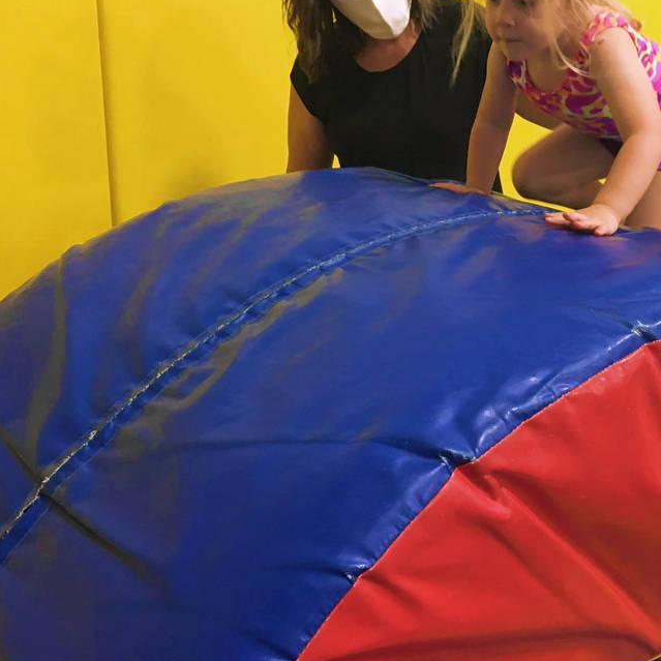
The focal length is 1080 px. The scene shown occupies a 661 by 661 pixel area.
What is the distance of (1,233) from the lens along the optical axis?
198cm

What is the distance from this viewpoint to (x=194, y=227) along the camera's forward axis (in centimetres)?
139

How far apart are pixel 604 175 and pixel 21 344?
0.97m

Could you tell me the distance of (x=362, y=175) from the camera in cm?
154

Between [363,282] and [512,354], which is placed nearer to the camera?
[512,354]

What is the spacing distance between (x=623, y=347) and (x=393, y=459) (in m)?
0.25

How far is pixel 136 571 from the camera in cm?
91

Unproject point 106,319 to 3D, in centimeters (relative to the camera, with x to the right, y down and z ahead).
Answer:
(-25, -1, 125)

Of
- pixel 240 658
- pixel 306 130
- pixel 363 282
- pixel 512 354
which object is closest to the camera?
pixel 240 658

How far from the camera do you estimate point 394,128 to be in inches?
75.2

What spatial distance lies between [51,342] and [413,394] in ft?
1.71

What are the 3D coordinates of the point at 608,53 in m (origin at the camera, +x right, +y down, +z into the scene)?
(0.37, -0.37, 1.42)

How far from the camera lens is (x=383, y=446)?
0.87 metres

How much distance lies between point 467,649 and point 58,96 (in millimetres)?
1407

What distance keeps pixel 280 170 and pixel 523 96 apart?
28.0 inches

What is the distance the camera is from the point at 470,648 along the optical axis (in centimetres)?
90

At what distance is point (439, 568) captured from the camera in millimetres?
855

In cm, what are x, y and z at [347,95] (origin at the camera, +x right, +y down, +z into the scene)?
(3, -43, 195)

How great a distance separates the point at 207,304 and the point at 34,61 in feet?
3.09

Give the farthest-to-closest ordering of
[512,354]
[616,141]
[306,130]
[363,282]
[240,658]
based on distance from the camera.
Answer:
[306,130], [616,141], [363,282], [512,354], [240,658]

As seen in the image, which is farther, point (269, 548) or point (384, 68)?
point (384, 68)

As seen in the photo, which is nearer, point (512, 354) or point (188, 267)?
point (512, 354)

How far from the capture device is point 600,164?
1.73 metres
